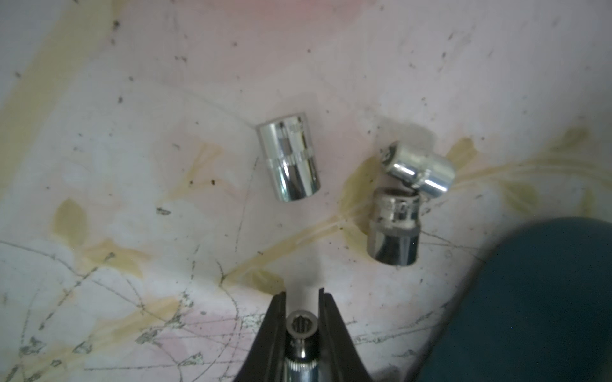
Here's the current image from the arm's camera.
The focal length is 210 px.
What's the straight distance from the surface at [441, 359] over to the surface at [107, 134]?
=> 17.8 cm
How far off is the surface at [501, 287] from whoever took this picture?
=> 9.7 cm
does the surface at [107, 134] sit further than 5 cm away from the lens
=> yes
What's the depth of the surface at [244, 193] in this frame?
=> 8.8 cm
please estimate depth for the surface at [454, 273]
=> 11.5 cm
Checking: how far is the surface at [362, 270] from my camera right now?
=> 10.7 cm
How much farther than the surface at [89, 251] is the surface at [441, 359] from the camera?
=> 2.5 cm
